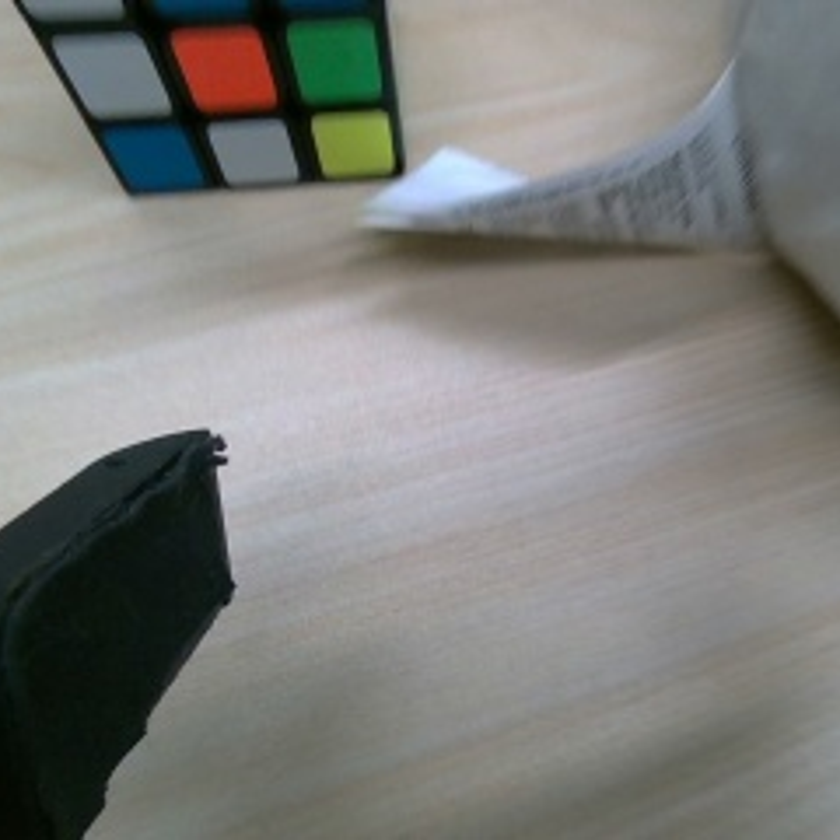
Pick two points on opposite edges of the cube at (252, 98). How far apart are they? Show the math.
Real size ≈ 5.5 cm
Edge pixels: (75, 98), (397, 98)
Size in the image = 397 - 75 = 322 px
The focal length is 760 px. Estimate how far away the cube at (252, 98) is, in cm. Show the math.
Depth = focal length · real size / size in the image = 760 · 5.5 / 322 = 13.0 cm
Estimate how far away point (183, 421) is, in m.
0.131
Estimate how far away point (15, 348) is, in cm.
13.6
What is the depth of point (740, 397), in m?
0.138
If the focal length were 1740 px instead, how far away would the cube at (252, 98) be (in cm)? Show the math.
Depth = focal length · real size / size in the image = 1740 · 5.5 / 322 = 29.7 cm
